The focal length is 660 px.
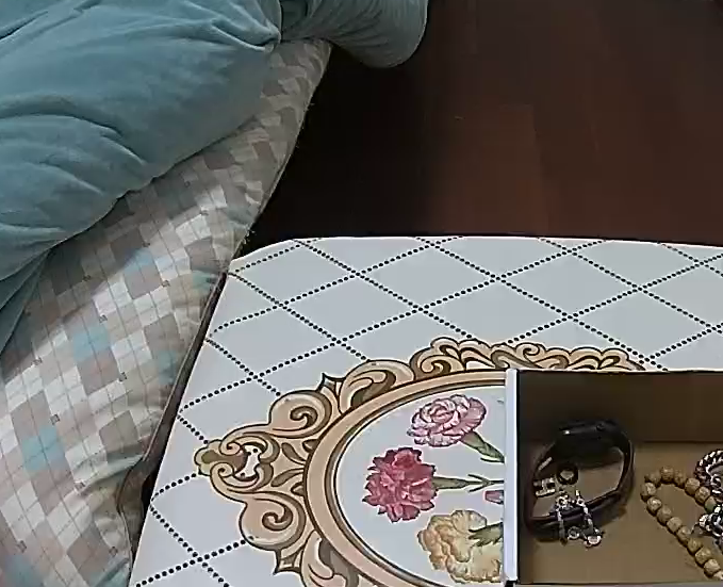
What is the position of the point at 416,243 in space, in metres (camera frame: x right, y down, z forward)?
(0.043, -0.040, 0.519)

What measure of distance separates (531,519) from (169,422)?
275 mm

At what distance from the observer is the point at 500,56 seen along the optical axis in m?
1.691

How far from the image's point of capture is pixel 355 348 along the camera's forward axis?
0.453 m

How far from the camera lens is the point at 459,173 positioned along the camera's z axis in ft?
4.367

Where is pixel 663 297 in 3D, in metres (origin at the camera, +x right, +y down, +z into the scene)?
(0.220, -0.002, 0.444)

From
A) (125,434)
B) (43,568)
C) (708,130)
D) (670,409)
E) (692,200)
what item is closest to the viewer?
(670,409)

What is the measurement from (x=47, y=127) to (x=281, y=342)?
250 millimetres

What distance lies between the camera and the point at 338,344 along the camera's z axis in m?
0.457

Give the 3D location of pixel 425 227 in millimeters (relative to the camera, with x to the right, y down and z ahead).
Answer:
(118, -125, 1225)

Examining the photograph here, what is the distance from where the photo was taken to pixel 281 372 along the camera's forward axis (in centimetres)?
44.9

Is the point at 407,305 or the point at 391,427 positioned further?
the point at 407,305

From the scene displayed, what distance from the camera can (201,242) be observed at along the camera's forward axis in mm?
555

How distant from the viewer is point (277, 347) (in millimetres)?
465

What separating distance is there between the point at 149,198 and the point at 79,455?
261 millimetres

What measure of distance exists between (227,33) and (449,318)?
342 mm

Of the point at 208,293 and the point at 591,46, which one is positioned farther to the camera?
the point at 591,46

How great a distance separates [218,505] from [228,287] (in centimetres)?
19.2

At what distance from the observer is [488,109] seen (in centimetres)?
149.5

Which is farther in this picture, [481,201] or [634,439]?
[481,201]

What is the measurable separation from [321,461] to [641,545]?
19.9cm

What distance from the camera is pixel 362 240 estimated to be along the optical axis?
531 millimetres

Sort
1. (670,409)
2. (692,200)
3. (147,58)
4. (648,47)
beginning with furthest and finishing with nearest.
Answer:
(648,47)
(692,200)
(147,58)
(670,409)
